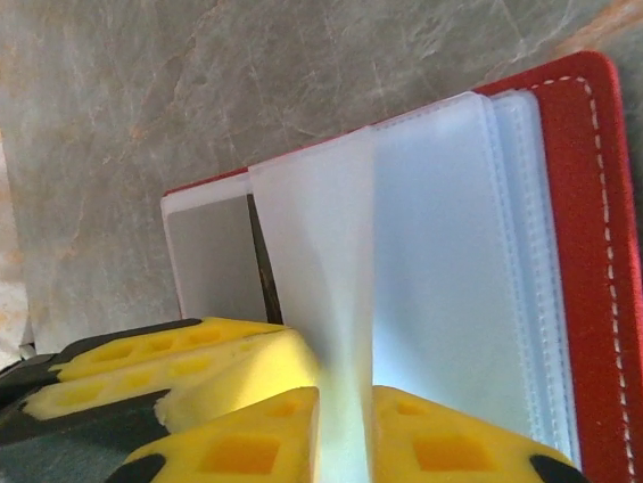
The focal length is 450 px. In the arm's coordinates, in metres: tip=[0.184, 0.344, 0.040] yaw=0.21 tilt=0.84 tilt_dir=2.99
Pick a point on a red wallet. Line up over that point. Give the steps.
Red wallet: at (596, 254)
Where the gripper would land: (378, 390)
Error right in the picture ≈ 0.039 m
Error up in the picture ≈ 0.037 m
Picture right, in the arm's axes = (cos(yaw), sin(yaw)) = (cos(0.21), sin(0.21)) = (0.978, 0.208)
Picture up, in the arm's axes = (-sin(yaw), cos(yaw)) = (-0.208, 0.978)
Move = error right × picture right + error up × picture up = 0.039 × (0.978, 0.208) + 0.037 × (-0.208, 0.978) = (0.030, 0.044) m
New position = tip + move = (0.184, 0.344) + (0.030, 0.044) = (0.214, 0.388) m
Distance to move = √(0.030² + 0.044²) = 0.053 m
Lined up before moving (within 0.02 m)? 0.053 ≥ 0.02, so no
